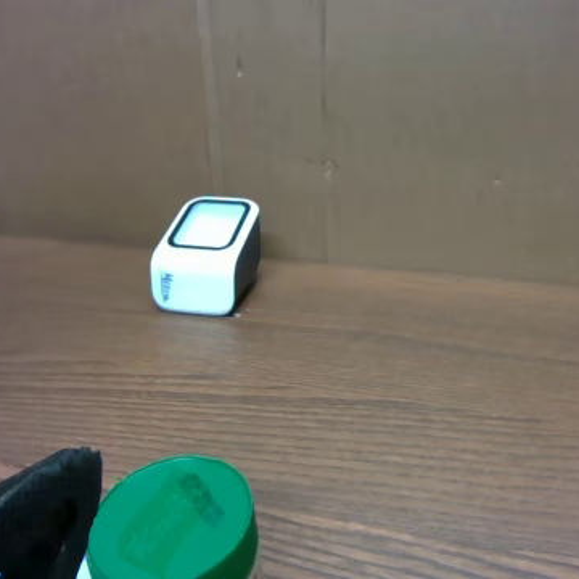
Prompt: Which side of the fingers is the green lid at 172,531 on, and how far over?
A) 6.9 cm to the left
B) 6.9 cm to the right
Response: A

Prompt: Depth of the green lid at 172,531 from the viewer?
A) 20.3 cm
B) 74.7 cm
C) 38.9 cm
Response: A

Prompt: Looking through the gripper camera, what's the vertical distance between the gripper's aim line and the green lid at 172,531?
A) 10.0 cm down
B) 10.0 cm up
Response: A

